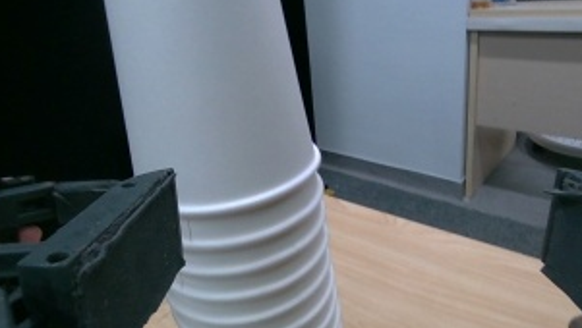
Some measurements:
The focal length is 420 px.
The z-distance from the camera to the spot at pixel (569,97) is 1.27 meters.
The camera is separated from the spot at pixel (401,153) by 1.79 meters.
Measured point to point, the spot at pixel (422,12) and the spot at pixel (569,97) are 0.57 meters apart.
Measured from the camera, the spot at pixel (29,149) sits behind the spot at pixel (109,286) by 1.12 meters.
